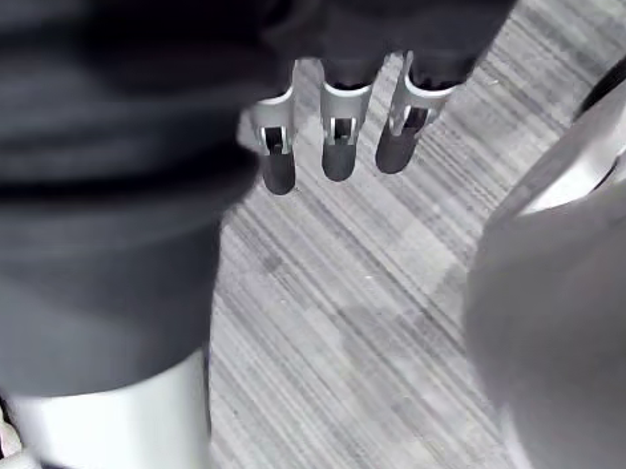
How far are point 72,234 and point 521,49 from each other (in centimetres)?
66.2

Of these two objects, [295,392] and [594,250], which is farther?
[295,392]

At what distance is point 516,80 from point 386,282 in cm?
33.3

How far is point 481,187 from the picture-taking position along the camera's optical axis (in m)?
0.593

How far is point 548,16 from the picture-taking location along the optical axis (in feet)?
1.859

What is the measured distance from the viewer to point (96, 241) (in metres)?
0.042

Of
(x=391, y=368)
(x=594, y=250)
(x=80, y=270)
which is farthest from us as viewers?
(x=391, y=368)

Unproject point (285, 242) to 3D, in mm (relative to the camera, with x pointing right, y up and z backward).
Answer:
(-51, -15, -718)

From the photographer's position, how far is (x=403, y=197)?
0.637 m

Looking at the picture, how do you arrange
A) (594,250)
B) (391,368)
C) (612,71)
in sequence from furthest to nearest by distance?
(391,368) > (612,71) > (594,250)

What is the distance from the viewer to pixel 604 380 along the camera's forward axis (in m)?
0.140

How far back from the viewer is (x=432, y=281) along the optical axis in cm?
61.6

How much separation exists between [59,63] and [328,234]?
0.644 meters

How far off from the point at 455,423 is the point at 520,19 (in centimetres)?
57.9

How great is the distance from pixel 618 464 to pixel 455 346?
1.619 ft

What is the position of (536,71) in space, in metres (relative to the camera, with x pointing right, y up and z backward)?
(0.296, 0.216, -0.570)

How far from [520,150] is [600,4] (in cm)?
19.4

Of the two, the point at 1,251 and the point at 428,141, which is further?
the point at 428,141

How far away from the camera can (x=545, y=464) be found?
0.521 ft

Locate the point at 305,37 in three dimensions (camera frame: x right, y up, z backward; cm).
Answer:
(-0.1, 2.3, -4.9)

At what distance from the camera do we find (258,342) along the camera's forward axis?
2.429 feet

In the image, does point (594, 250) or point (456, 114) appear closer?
point (594, 250)

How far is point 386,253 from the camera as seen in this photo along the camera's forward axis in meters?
0.646
